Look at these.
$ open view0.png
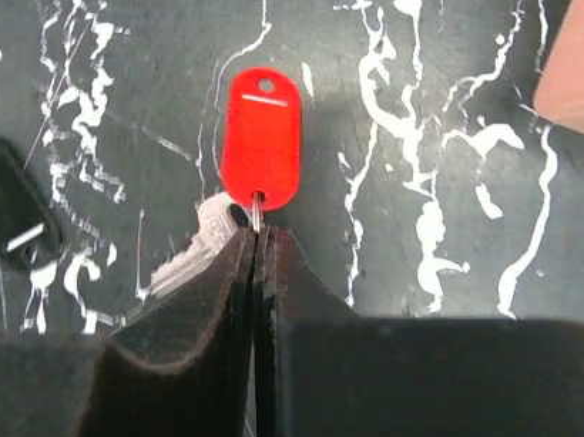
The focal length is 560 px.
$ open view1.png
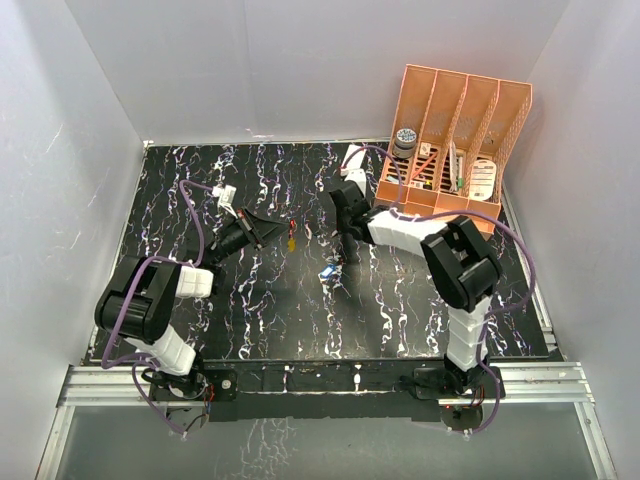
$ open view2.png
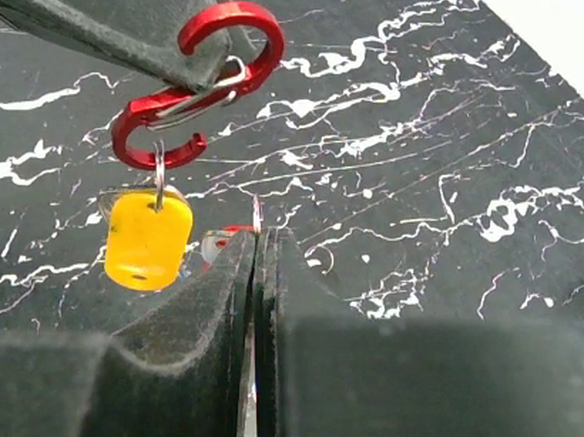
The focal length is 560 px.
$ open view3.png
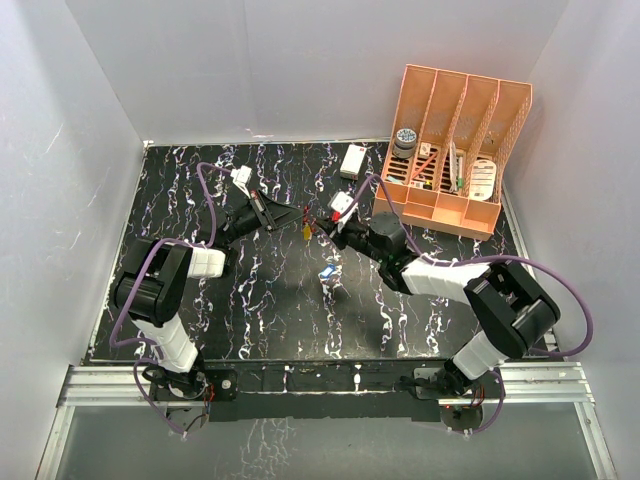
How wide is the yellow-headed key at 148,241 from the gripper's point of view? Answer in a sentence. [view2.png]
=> The estimated width of the yellow-headed key at 148,241 is 2.2 cm.
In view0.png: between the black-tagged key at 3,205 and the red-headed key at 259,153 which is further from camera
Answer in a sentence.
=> Of the black-tagged key at 3,205 and the red-headed key at 259,153, the one with the larger depth is the black-tagged key.
